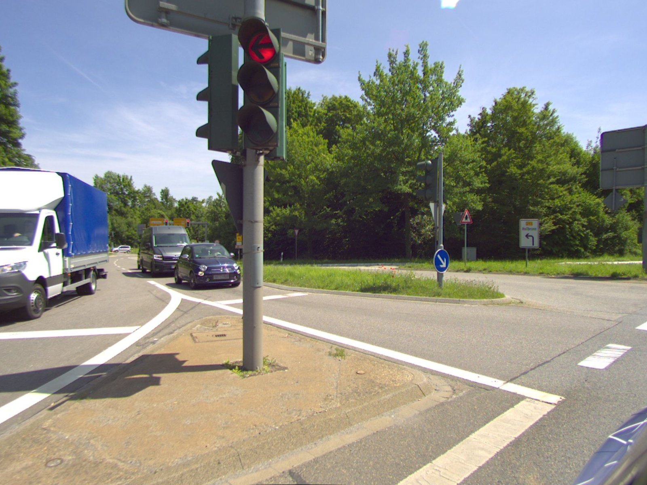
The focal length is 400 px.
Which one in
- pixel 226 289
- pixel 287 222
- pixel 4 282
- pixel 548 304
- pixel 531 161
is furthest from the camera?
pixel 287 222

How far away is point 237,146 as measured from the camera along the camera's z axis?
165 inches

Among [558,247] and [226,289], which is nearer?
[226,289]

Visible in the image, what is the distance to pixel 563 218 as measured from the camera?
3458cm

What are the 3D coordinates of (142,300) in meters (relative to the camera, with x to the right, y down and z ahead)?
(-4.72, 1.45, 10.19)

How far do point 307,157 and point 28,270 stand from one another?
102ft

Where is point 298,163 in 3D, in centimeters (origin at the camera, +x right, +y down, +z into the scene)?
(-221, -662, 3460)

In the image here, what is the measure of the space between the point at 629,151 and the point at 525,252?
1839 cm

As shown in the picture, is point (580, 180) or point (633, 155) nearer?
point (633, 155)

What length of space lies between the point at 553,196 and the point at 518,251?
7181mm

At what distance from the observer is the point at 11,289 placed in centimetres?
695

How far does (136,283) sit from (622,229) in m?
39.2

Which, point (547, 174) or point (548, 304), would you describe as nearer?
point (548, 304)

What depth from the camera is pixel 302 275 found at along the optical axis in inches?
564

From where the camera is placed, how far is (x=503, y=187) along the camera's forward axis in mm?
33761

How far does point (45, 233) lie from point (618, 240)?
41.9 metres

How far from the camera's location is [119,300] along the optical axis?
10101mm

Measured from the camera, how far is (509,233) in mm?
33938

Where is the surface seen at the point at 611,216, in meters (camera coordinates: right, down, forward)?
(24.50, -2.16, 35.84)

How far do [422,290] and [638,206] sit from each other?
40909 millimetres

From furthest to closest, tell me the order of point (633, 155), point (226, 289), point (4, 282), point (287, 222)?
point (287, 222) > point (633, 155) > point (226, 289) > point (4, 282)

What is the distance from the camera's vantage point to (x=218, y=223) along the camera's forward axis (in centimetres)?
6730

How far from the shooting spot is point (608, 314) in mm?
8107
